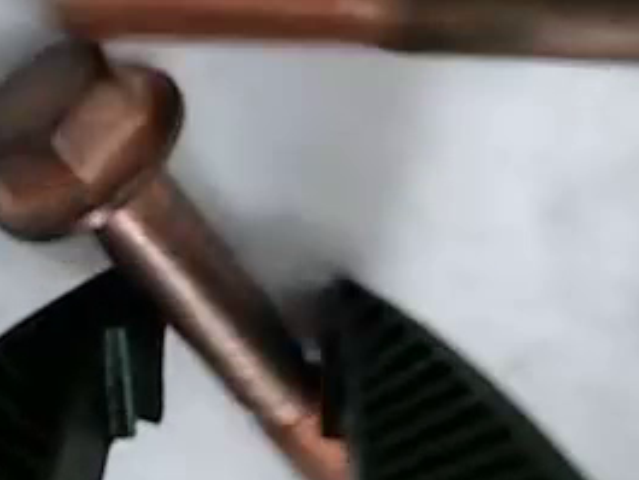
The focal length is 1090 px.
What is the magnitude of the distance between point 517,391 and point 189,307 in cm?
4.2

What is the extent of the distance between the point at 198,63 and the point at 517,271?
1.68 inches

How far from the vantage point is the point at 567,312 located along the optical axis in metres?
0.127

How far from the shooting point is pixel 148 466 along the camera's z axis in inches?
5.99

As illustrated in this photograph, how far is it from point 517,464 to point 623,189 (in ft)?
0.107

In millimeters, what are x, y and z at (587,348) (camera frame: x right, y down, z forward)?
(31, 12, 130)

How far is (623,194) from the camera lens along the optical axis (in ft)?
0.381

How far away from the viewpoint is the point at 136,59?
0.110 m

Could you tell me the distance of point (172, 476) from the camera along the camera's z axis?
0.501ft

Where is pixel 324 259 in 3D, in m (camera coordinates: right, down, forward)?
(0.001, 0.002, 0.125)

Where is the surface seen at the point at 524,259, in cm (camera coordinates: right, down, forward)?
(2.2, 0.2, 12.3)

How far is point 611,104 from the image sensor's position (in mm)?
110

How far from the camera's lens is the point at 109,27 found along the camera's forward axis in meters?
0.103

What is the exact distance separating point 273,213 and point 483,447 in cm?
3.4

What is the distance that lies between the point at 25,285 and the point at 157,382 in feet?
0.068

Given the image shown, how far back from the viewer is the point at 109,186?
0.362ft

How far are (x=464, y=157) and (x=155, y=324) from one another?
0.041m

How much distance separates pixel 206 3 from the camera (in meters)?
0.099
